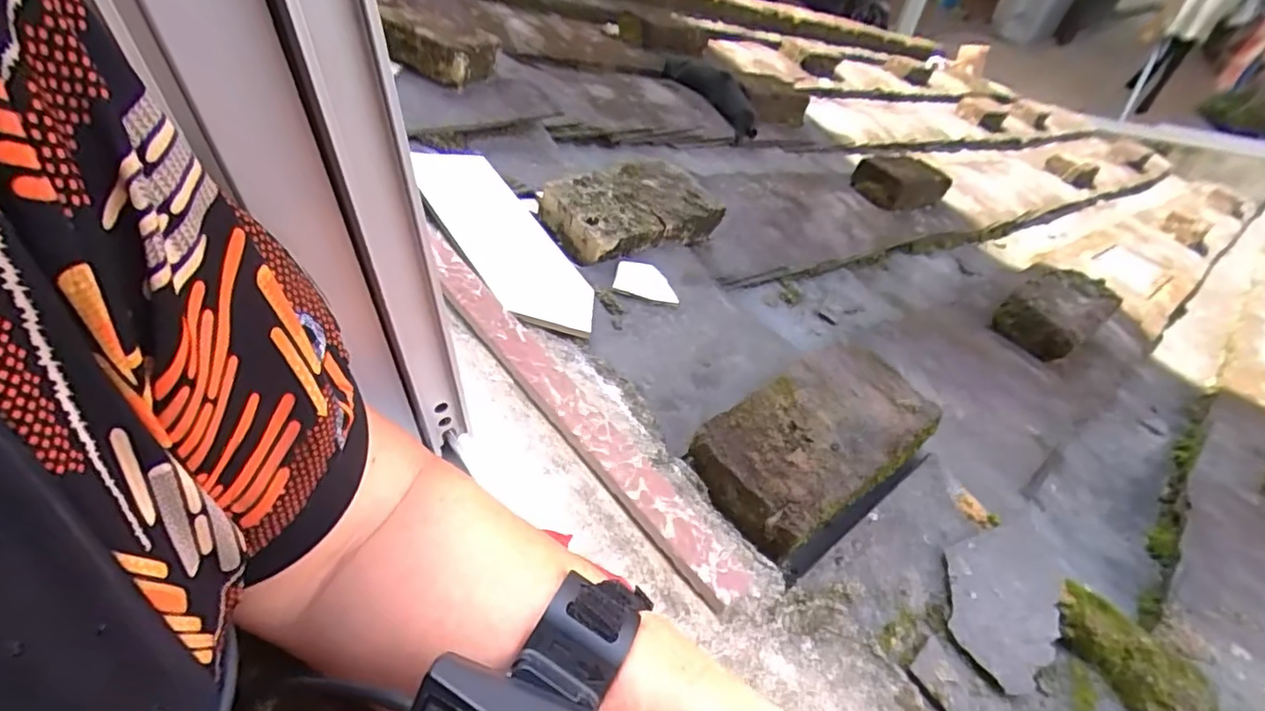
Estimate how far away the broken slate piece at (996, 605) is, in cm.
46.8
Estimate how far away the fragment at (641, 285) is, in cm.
65.1
